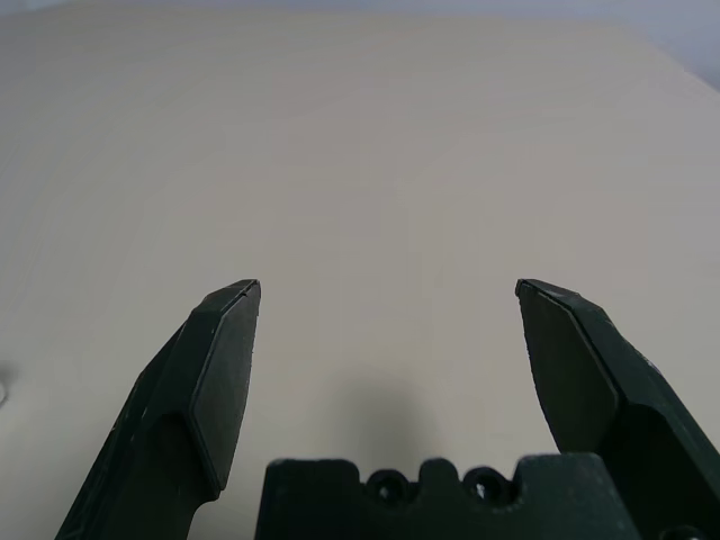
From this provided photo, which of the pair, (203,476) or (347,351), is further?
(347,351)

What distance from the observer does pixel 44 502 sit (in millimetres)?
156

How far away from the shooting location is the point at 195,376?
7.9 centimetres

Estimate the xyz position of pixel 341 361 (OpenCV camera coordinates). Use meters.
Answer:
(-0.005, 0.042, 0.204)

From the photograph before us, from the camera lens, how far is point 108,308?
0.232 m

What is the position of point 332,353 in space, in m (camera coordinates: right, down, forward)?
(-0.009, 0.040, 0.207)

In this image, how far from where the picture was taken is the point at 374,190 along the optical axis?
1.056 ft

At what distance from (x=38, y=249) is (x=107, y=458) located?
26.1cm

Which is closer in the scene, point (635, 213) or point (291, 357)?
point (291, 357)

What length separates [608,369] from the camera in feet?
0.269

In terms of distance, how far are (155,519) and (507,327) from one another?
185 mm

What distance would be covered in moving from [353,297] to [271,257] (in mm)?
60

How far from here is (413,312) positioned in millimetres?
228

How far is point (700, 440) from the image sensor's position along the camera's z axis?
69 mm

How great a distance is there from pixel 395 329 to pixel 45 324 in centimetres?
17.5

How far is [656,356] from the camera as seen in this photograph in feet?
0.678

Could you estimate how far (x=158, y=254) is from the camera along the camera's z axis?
26.7 cm

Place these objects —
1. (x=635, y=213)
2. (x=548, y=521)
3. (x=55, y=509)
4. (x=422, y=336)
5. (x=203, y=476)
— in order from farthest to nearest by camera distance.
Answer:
(x=635, y=213)
(x=422, y=336)
(x=55, y=509)
(x=203, y=476)
(x=548, y=521)

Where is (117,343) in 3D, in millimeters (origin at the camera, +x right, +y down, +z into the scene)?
(-113, 36, 214)

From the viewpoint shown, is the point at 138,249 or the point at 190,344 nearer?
the point at 190,344

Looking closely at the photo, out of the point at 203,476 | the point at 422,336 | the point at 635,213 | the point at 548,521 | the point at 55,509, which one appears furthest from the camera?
the point at 635,213

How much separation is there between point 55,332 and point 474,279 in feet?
0.712

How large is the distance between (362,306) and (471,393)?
7.0cm
